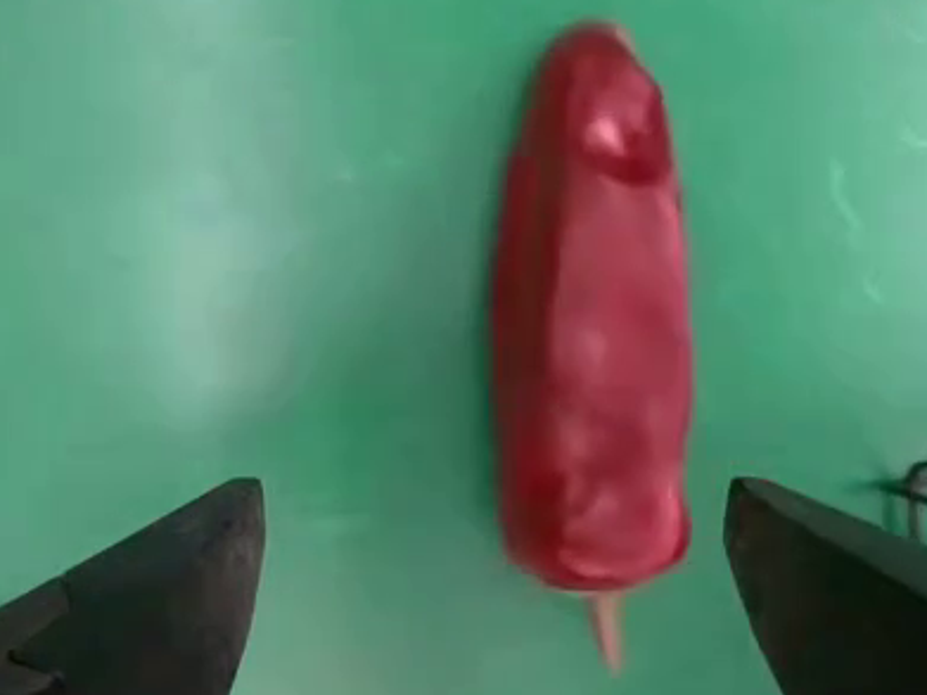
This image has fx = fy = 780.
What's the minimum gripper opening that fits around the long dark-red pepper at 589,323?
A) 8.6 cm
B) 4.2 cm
B)
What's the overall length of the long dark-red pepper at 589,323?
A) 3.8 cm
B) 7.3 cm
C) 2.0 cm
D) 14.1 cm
D)
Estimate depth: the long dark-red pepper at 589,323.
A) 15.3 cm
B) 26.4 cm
A)
